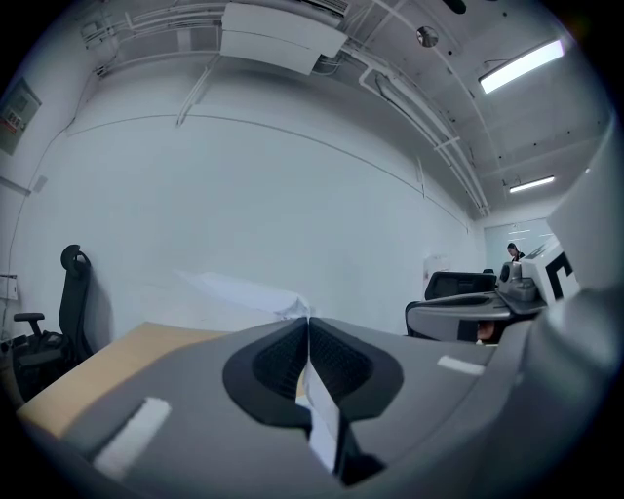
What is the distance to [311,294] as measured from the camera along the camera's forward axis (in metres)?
0.905

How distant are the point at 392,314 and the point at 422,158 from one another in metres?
2.461

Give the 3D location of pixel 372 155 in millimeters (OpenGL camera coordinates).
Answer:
(650, 945, -1303)

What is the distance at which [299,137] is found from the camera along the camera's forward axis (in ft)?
3.229

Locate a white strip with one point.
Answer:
[318, 409]

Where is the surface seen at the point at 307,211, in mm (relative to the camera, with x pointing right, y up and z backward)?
(-14, 238, -948)

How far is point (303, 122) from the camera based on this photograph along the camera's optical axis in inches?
40.07

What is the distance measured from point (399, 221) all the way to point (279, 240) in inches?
47.28

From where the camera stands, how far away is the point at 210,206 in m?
0.718

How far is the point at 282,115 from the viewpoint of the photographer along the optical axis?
949 mm

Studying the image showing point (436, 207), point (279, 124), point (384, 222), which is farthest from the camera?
point (436, 207)

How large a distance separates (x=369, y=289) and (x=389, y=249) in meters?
0.432

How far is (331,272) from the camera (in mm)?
972

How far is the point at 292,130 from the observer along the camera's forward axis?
969 mm

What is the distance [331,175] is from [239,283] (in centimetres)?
97.3

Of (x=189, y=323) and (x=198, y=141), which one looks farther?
(x=198, y=141)

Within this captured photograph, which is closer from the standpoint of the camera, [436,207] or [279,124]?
[279,124]

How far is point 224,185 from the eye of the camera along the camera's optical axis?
75.6 centimetres
